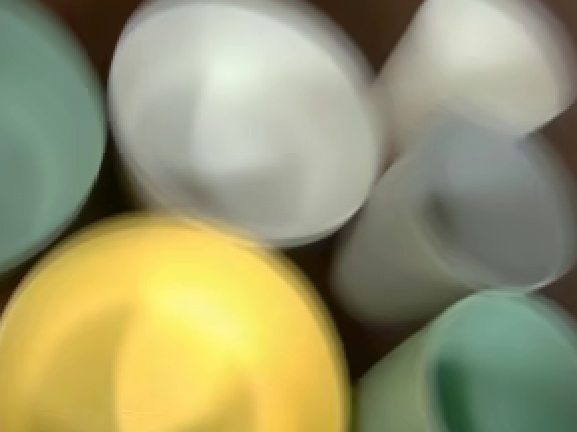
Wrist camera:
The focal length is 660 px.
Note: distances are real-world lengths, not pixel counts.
Distance (point (519,111), point (393,426)): 16 centimeters
camera depth of point (429,75): 28 centimeters
distance camera to point (519,111): 30 centimeters
